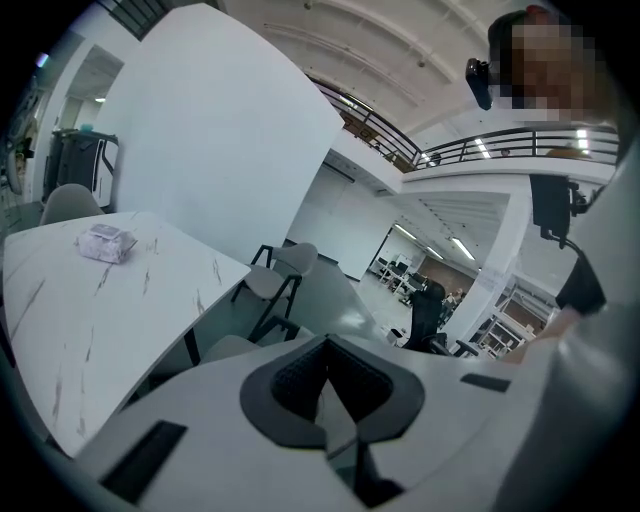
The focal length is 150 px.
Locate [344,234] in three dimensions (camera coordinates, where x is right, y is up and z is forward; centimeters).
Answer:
(59.5, 62.9, 394.9)

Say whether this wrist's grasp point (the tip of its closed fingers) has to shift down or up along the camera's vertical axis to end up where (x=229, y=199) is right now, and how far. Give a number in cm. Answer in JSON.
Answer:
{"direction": "up", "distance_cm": 58.2}

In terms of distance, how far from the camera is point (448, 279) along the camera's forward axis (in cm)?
375.3

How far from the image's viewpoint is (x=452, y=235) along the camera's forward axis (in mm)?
3291

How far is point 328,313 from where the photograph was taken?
1877 millimetres

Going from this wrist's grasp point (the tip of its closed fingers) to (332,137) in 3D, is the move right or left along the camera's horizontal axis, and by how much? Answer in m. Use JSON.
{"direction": "right", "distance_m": 0.091}

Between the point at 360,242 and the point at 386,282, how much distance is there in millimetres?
1750

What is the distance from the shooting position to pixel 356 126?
2.52 m

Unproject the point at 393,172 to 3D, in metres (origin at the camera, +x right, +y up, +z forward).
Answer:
(1.441, 1.734, 2.644)

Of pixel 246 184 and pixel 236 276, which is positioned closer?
pixel 236 276

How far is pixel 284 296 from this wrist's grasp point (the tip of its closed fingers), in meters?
1.01

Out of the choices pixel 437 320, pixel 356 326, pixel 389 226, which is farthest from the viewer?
pixel 389 226

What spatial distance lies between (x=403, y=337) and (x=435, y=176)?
8.727 ft

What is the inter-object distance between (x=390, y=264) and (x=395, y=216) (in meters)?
1.51

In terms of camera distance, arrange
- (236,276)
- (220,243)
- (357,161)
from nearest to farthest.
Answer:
(236,276), (220,243), (357,161)

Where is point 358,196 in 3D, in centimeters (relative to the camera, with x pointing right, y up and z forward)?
(94.0, 159.7, 368.1)

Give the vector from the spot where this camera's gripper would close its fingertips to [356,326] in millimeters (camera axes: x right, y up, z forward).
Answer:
(460, -879, 1815)

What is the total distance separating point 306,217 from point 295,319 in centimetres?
279.0

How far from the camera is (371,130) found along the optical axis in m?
2.54

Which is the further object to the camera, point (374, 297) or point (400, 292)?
point (400, 292)

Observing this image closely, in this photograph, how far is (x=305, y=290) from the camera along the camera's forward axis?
2109mm

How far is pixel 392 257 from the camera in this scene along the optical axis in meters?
4.57

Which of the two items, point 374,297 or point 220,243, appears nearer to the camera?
point 220,243

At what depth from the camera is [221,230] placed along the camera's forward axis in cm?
127.2

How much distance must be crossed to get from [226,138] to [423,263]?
568.4 cm

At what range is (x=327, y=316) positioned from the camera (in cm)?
180.4

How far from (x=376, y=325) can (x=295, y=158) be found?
2460 mm
